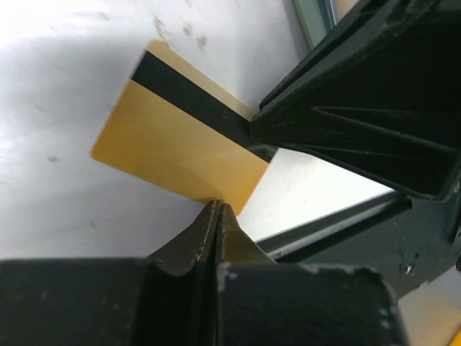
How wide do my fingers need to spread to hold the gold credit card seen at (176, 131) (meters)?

Looks like 0.053 meters.

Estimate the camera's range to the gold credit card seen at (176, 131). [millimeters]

Around 126 millimeters.

